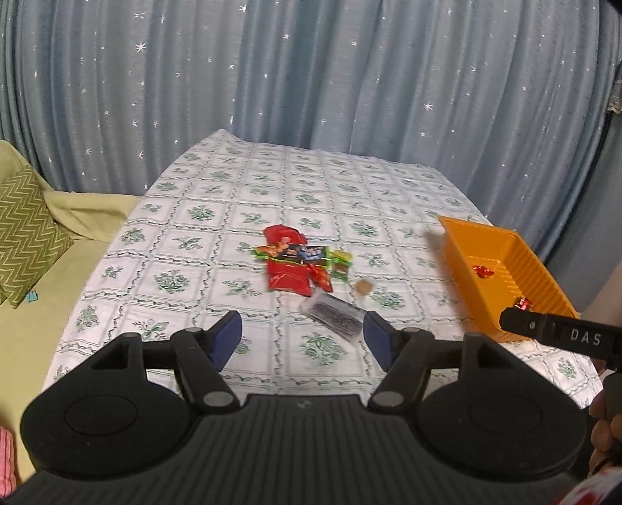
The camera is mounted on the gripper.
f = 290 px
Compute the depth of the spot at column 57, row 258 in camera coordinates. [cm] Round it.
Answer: about 77 cm
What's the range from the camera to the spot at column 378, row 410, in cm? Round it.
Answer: about 6 cm
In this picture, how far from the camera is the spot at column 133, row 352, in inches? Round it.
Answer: about 3 in
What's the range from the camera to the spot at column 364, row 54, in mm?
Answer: about 723 mm
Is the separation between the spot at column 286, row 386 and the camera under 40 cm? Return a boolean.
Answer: true
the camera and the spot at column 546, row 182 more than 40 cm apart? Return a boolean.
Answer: true
